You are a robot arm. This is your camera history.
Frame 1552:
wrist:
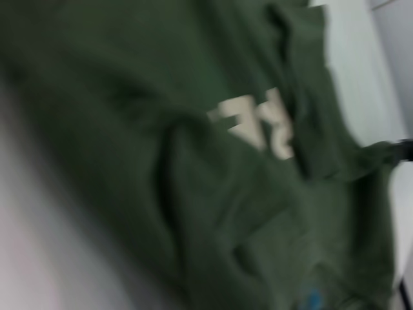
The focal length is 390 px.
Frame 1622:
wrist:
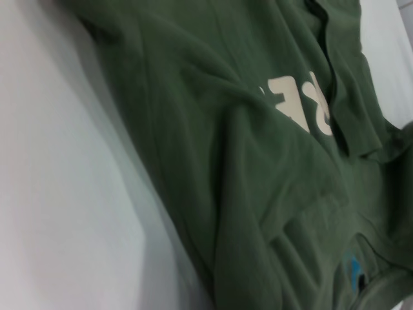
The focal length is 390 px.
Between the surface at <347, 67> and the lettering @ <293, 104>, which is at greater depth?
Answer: the surface at <347, 67>
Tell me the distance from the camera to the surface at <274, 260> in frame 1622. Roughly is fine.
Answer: 236 millimetres
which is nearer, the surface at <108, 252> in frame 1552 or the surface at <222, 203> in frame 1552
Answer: the surface at <108, 252> in frame 1552
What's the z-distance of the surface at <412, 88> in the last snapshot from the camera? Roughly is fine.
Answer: 664 millimetres
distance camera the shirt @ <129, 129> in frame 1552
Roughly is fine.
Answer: 180 millimetres
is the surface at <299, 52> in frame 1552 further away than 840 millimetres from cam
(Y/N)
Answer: N
